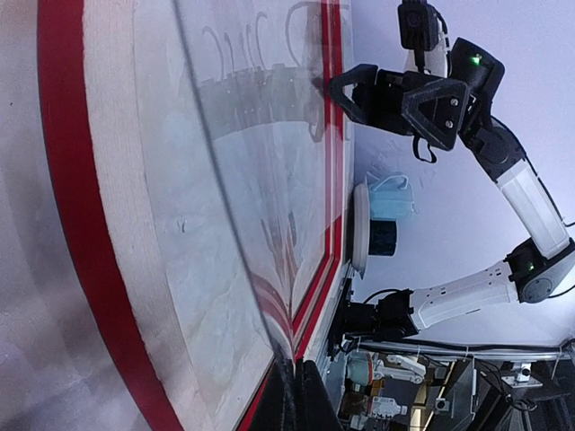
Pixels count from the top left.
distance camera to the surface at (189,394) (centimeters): 9
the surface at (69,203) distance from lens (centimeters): 6
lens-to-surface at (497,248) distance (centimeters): 65
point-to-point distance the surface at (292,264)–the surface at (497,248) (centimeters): 64
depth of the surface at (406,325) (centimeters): 53
